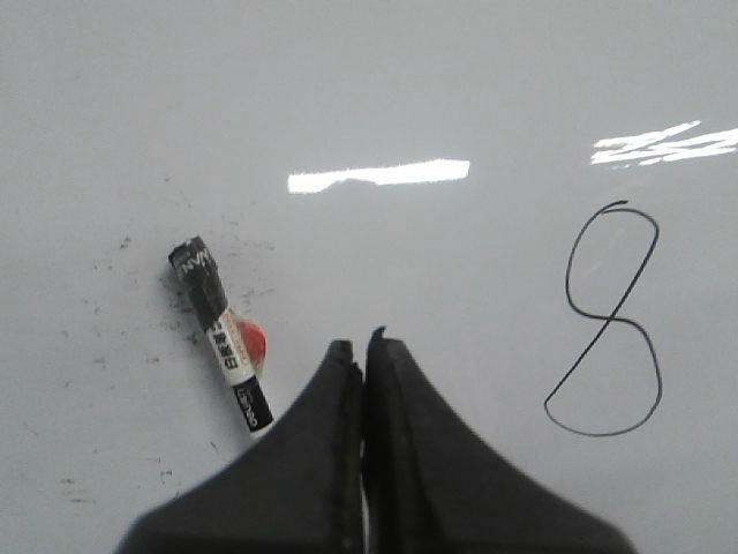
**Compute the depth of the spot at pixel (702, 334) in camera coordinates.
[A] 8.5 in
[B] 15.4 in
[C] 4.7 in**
[B]

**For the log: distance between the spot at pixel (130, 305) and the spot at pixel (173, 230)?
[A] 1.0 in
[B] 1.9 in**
[B]

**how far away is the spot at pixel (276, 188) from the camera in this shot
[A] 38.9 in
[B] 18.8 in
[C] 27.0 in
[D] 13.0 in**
[D]

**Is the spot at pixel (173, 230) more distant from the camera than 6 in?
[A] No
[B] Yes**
[B]

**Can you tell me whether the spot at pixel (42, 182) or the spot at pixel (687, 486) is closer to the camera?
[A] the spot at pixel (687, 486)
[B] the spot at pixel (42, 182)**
[B]

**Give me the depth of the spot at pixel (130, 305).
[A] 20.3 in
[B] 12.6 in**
[B]

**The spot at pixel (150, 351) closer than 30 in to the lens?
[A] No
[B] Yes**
[B]

